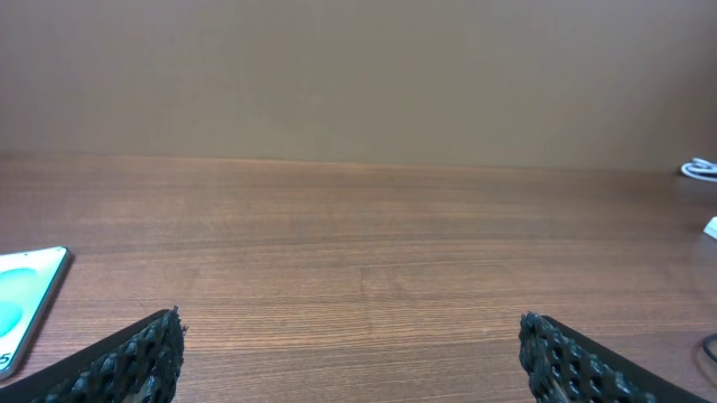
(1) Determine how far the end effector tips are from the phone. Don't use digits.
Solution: thirty-eight centimetres
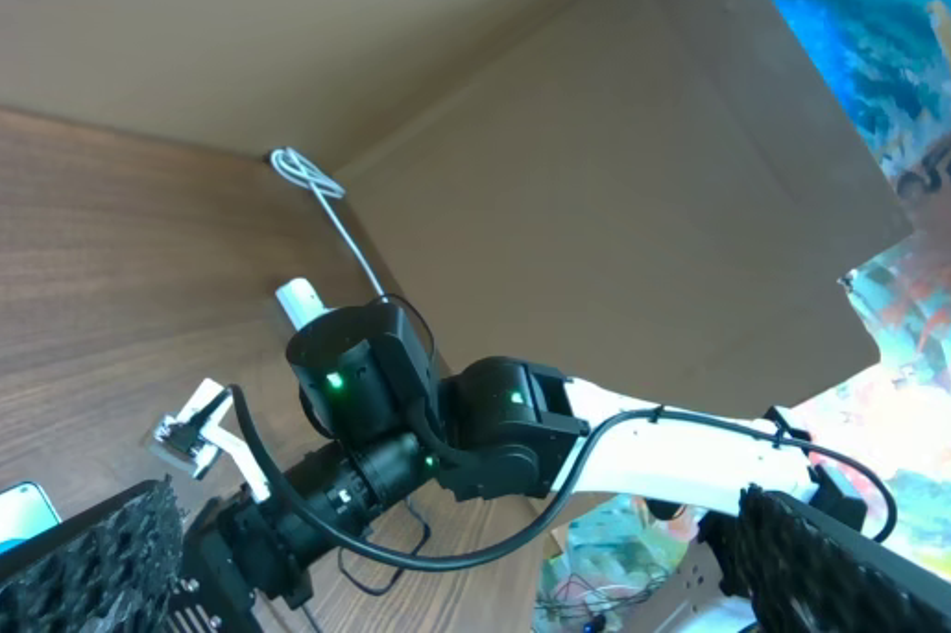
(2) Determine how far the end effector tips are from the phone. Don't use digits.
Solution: thirty-six centimetres
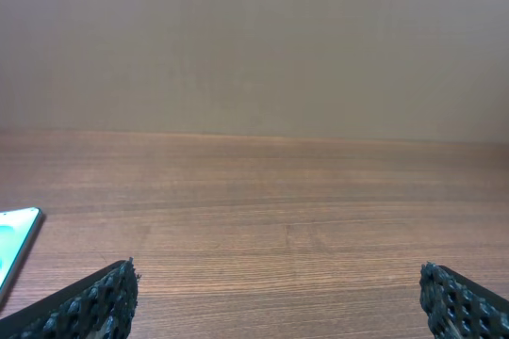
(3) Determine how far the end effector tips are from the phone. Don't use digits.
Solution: thirty-eight centimetres
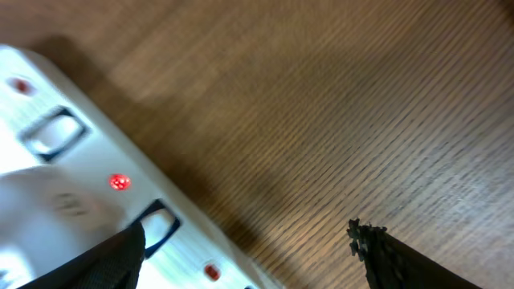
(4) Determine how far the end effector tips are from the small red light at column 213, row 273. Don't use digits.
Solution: three centimetres
